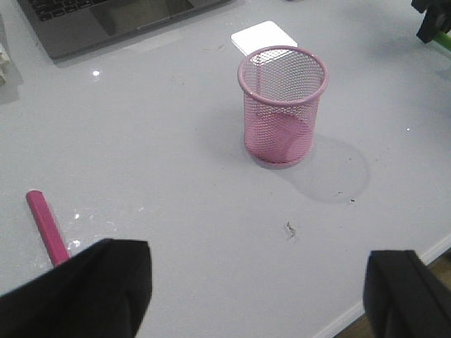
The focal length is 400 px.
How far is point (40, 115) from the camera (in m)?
0.497
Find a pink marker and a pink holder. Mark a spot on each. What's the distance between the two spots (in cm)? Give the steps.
Pink marker: at (58, 251), depth ~ 37.9 cm
Pink holder: at (283, 78), depth ~ 44.7 cm
Offset across the image ~ 27.8 cm
Depth offset = 44.7 - 37.9 = 6.8 cm
Total distance = sqrt(offset across the image**2 + depth offset**2) = sqrt(27.8**2 + 6.8**2) = 28.6 cm
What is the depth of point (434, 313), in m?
0.083
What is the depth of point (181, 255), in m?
0.391
